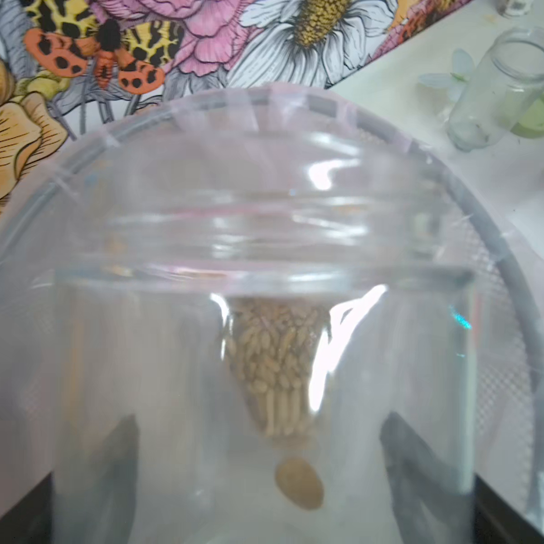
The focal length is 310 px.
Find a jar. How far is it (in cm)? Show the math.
Position in the image: (519, 66)
Edge pixels: (475, 68), (528, 108)
Span in the image = sqrt((528 - 475)**2 + (108 - 68)**2) = 66 px
Physical span ~ 8.1 cm
Distance from the camera = focal length * physical span / span in the image = 310 * 8.1 / 66 = 38.0 cm
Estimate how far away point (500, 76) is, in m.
0.357
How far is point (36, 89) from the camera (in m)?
0.308
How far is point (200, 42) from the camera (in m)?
0.364
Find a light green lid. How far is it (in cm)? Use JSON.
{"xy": [543, 118], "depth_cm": 47.3}
